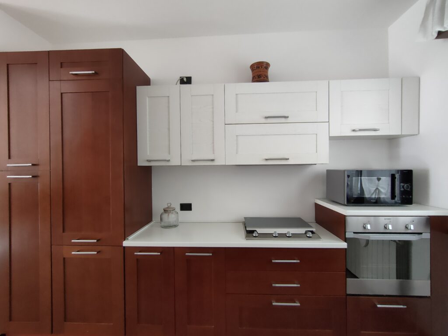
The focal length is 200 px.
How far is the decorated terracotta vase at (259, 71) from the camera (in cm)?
173.7
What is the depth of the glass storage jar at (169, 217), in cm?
183.5
